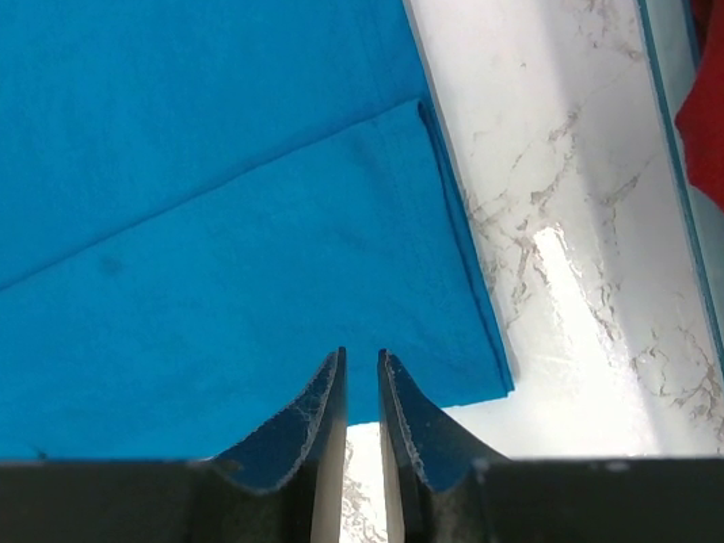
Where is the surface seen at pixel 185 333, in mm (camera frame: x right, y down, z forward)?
(-85, 30, 254)

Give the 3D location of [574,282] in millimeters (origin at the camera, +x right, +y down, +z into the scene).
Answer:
(86, 4, 213)

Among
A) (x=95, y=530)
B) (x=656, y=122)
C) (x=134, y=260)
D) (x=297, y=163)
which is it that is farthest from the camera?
(x=134, y=260)

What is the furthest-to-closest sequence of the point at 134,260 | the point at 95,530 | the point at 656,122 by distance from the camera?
the point at 134,260, the point at 656,122, the point at 95,530

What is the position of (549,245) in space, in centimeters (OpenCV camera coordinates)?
(7.6, -1.0, 21.4)

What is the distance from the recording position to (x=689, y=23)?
128 millimetres

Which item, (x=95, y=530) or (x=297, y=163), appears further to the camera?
(x=297, y=163)

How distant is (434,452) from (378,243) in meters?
0.153

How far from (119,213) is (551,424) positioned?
221mm

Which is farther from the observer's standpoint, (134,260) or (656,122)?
(134,260)

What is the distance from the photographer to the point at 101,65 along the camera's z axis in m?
0.249

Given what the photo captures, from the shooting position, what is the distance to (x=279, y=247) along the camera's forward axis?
238 mm

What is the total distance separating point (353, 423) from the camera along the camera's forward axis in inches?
9.47

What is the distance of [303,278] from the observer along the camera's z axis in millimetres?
237

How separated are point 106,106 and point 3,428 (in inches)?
7.29

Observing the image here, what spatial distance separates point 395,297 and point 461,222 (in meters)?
0.042

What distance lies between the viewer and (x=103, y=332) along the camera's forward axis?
265mm

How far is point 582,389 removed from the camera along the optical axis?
21.7 centimetres

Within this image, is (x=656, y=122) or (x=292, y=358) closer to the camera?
(x=656, y=122)

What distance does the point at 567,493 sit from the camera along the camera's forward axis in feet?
0.103

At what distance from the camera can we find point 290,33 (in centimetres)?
22.6

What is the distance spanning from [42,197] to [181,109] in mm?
88
